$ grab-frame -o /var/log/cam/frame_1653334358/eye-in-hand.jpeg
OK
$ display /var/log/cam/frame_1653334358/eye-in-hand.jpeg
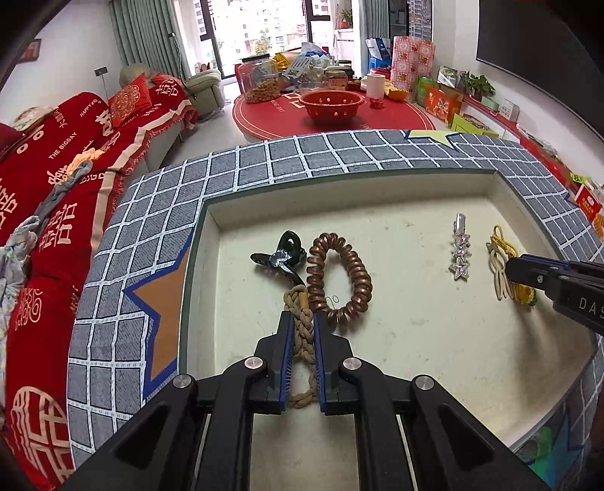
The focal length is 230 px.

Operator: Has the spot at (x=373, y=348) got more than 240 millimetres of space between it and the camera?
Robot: Nope.
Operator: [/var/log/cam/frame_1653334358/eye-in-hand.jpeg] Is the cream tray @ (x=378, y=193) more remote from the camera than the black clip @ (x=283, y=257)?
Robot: Yep.
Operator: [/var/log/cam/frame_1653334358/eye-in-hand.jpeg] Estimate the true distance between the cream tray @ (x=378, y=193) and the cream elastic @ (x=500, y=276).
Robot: ~124 millimetres
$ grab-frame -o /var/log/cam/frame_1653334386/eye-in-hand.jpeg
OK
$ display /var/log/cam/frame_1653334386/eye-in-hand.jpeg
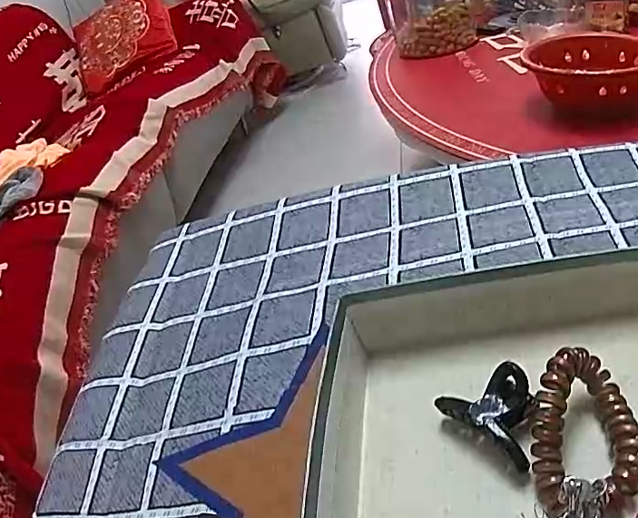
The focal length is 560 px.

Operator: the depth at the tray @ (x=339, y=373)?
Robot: 210 millimetres.
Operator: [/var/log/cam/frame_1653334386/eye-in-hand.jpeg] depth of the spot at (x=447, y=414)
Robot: The spot at (x=447, y=414) sits about 195 millimetres away.
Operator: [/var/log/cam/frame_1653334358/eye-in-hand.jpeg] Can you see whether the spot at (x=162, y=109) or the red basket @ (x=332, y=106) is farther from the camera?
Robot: The spot at (x=162, y=109), it's more distant.
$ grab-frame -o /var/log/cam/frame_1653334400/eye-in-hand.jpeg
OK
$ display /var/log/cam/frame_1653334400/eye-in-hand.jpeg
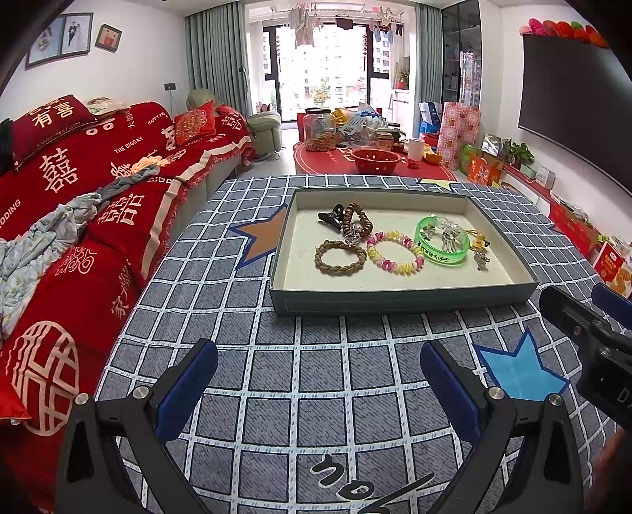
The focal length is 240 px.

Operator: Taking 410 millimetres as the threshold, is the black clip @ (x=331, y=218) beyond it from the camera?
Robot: Nope.
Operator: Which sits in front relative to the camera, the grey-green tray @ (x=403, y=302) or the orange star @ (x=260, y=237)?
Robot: Looks like the grey-green tray.
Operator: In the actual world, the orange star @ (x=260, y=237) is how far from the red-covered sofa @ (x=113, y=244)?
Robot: Around 676 millimetres, point to point.
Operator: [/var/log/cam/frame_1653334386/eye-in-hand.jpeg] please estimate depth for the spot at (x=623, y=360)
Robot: The spot at (x=623, y=360) sits about 191 millimetres away.
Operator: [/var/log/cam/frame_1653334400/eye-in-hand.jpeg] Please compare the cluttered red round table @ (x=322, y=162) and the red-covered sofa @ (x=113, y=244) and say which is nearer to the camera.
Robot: Closer: the red-covered sofa
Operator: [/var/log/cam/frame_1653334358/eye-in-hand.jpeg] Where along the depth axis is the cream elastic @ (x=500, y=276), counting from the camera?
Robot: The camera is 134 millimetres from the cream elastic @ (x=500, y=276).
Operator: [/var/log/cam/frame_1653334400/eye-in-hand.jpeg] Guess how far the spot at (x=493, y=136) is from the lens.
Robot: 1829 millimetres or so.
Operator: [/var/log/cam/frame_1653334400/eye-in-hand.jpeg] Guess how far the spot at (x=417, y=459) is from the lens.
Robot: I'd say 120 millimetres.
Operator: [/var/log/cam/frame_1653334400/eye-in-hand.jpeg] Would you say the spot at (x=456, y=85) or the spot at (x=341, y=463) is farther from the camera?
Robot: The spot at (x=456, y=85), it's more distant.
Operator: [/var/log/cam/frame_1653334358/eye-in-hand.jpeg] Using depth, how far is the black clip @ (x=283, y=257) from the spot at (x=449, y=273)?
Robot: I get 119 millimetres.
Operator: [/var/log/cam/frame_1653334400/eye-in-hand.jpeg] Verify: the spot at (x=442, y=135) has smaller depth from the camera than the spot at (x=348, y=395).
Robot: Nope.
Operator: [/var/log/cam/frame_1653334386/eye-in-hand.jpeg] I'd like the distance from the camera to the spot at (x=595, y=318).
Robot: The depth is 210 millimetres.
